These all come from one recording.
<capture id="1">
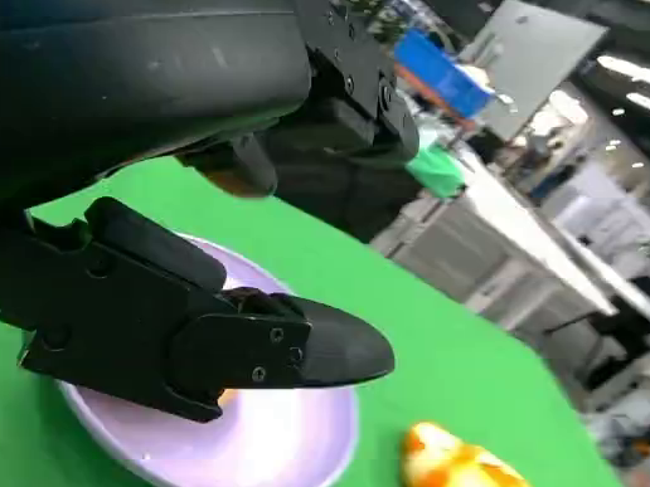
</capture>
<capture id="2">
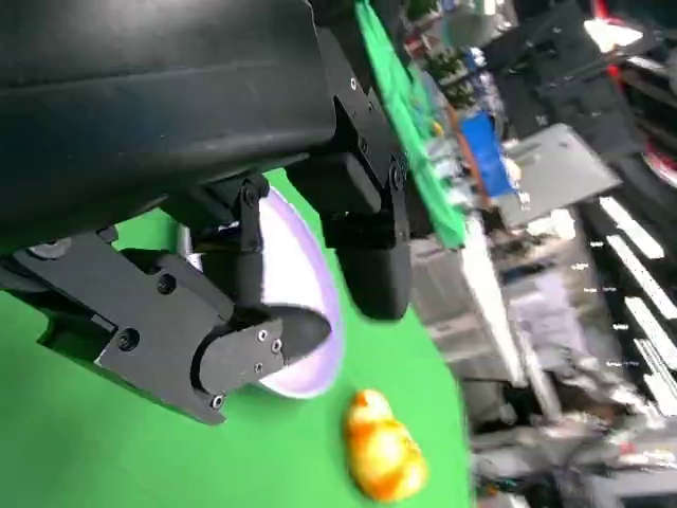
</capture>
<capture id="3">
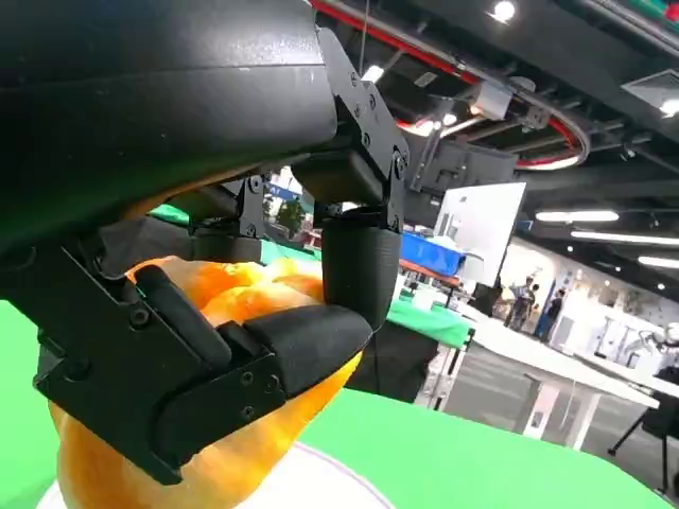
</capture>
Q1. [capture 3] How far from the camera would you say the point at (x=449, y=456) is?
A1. Its depth is about 43.5 cm.

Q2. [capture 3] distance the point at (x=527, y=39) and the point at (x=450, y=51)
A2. It's about 71.8 cm.

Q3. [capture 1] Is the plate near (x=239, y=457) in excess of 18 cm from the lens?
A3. yes

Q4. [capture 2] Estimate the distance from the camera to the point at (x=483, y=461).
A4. The depth is 277.3 cm.

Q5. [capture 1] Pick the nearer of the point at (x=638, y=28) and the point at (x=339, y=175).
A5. Should be the point at (x=339, y=175).

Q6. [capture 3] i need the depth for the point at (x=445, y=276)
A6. Estimated at 116.9 cm.

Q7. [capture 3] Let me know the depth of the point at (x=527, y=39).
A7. About 311.1 cm.

